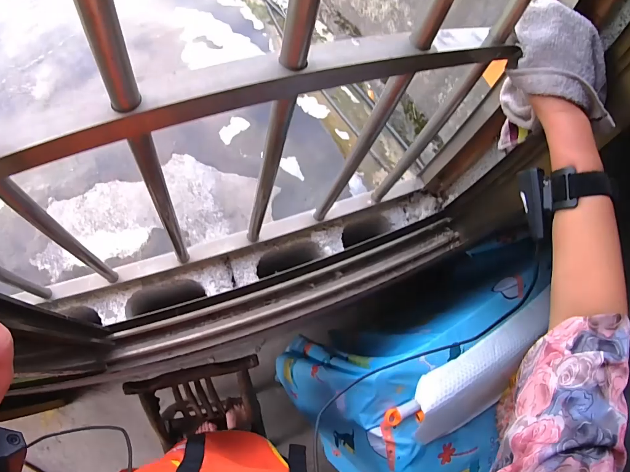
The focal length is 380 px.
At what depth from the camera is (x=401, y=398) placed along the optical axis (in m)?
0.685

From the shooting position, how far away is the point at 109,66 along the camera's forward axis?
0.165m

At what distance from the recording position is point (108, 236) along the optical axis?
168.0 cm

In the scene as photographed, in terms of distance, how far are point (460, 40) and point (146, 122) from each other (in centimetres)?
27.6

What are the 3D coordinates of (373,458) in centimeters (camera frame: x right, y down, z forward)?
(16.1, 48.6, 73.1)

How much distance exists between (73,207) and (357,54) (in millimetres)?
1921

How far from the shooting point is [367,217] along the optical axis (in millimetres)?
692

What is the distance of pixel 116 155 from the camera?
182.2cm

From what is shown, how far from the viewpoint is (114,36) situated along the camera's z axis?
0.151 m

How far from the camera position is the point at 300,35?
0.689 ft

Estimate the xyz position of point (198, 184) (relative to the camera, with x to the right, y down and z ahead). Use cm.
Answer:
(-60.7, -26.8, 190.3)

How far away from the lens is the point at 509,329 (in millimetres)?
679

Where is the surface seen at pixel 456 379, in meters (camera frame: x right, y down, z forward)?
(0.261, 0.248, 0.600)

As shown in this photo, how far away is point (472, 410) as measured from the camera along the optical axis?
667 mm
